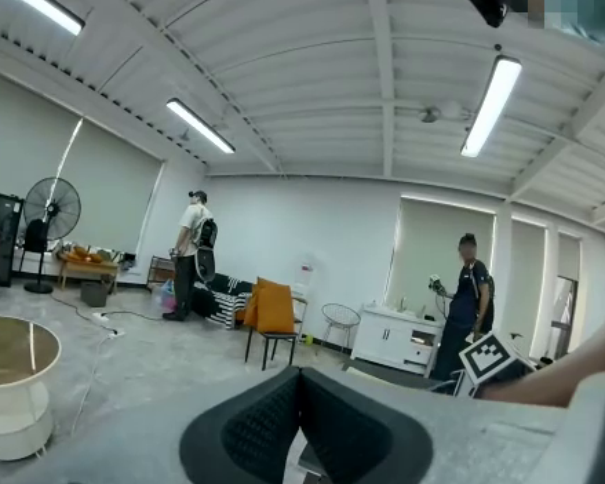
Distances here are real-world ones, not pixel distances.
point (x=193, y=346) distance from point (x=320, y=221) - 2.64 metres
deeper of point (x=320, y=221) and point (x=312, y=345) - Point (x=320, y=221)
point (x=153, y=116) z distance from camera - 2.91 metres
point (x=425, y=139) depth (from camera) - 2.36 metres
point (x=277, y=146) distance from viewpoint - 3.43 metres
